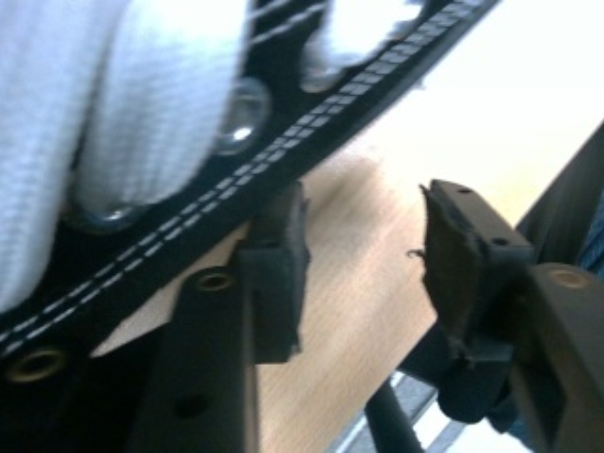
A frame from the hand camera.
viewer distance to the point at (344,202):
139 millimetres
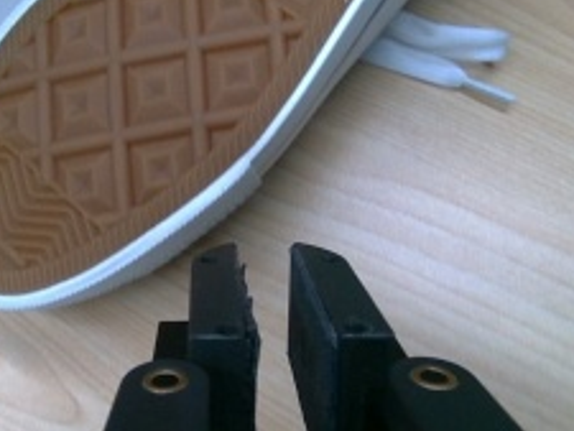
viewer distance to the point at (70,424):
174 millimetres
